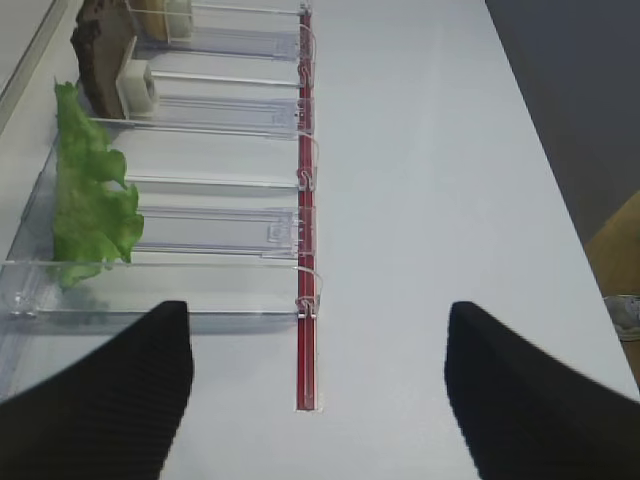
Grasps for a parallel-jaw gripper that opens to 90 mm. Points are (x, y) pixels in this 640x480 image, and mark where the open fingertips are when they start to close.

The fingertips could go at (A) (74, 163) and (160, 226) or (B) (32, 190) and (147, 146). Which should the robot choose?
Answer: B

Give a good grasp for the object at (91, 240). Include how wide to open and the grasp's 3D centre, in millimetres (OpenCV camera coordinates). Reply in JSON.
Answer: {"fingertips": [[37, 199], [137, 140]], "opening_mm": 60, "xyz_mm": [-123, -30, 261]}

